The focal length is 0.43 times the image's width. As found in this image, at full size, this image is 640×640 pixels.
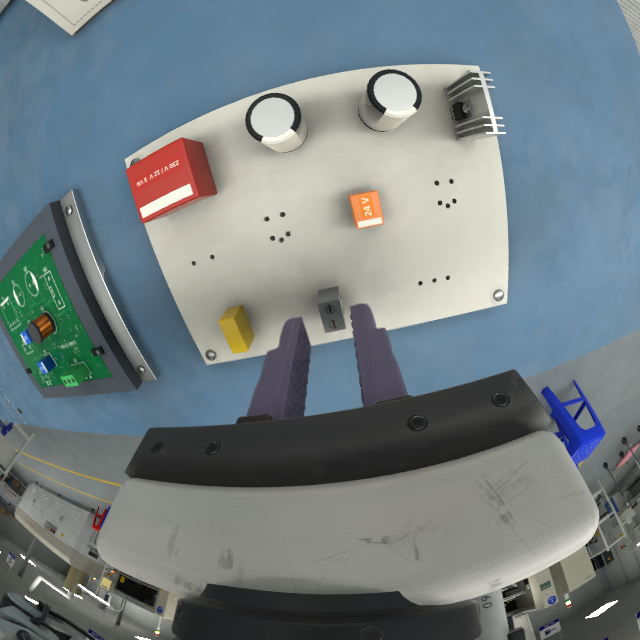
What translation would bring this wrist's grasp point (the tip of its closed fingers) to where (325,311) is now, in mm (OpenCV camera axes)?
(-2, -9, 8)

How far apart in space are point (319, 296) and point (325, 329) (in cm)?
2.0

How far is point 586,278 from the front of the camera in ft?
0.56

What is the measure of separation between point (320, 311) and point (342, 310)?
14 mm

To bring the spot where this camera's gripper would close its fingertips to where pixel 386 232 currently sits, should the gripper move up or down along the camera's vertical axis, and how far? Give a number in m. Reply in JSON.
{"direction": "up", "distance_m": 0.056}

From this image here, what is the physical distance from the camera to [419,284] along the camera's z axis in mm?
175

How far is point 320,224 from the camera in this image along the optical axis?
0.515ft

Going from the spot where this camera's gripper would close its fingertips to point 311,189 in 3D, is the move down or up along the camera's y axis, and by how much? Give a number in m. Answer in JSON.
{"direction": "up", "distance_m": 0.079}

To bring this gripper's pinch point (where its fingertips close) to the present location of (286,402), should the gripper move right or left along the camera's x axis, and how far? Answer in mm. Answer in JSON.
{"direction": "left", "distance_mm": 17}

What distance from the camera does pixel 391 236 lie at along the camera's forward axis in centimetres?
15.9

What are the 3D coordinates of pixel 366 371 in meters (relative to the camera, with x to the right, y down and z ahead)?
(0.016, 0.018, 0.096)

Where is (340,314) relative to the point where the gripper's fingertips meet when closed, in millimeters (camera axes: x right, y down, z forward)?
(7, -7, 9)

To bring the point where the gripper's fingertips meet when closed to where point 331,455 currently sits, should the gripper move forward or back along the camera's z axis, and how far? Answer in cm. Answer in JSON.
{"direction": "back", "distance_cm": 9.9}

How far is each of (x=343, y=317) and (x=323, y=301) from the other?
1.5 cm

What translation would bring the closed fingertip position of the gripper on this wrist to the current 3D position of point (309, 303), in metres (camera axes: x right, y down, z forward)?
(-0.012, -0.014, 0.029)

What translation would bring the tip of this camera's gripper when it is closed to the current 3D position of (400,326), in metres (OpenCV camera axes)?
(0.051, 0.001, 0.035)

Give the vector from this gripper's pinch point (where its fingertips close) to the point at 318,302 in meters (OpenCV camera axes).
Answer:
(-0.006, -0.014, 0.007)

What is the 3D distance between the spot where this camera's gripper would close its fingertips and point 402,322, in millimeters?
62

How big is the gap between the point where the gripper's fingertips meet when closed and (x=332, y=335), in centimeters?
4.1

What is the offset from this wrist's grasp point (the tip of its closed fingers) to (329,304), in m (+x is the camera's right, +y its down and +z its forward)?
(0.000, -0.013, 0.006)
